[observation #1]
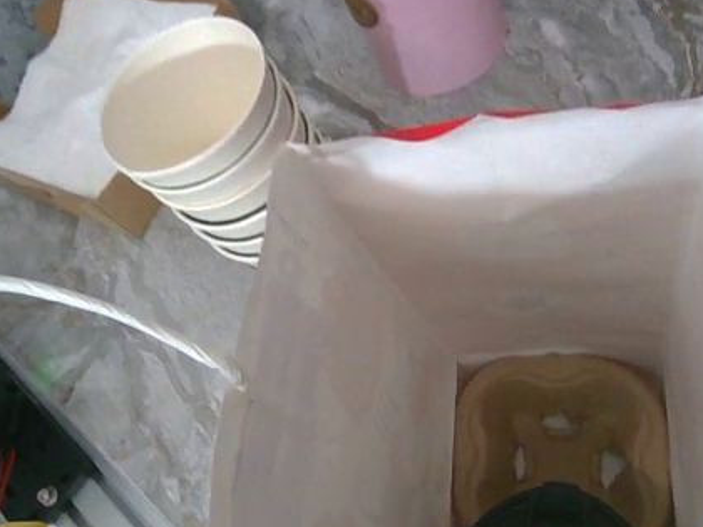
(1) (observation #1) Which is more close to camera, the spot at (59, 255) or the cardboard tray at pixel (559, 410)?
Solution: cardboard tray at pixel (559, 410)
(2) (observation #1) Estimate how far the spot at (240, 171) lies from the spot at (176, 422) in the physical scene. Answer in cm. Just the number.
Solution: 23.9
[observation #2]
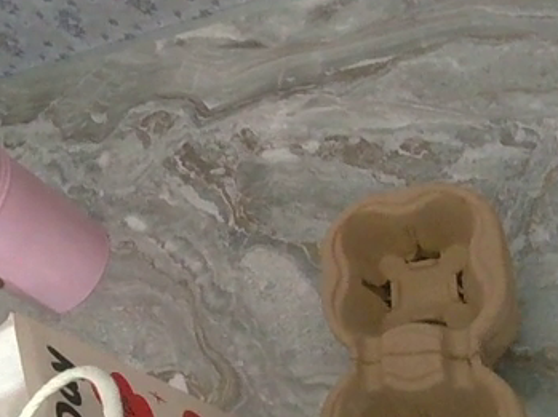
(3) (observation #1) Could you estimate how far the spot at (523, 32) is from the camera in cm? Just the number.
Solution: 50.4
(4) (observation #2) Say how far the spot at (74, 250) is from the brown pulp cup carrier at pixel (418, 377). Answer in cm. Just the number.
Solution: 34.6
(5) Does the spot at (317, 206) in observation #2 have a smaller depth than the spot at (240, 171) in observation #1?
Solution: no
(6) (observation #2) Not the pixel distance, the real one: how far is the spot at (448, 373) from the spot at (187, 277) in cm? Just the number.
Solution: 26.9
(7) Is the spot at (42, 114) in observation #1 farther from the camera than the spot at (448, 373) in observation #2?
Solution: yes
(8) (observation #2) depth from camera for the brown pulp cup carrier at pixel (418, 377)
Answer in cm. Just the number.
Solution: 33.9
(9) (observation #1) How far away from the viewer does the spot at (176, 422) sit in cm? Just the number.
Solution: 46.6
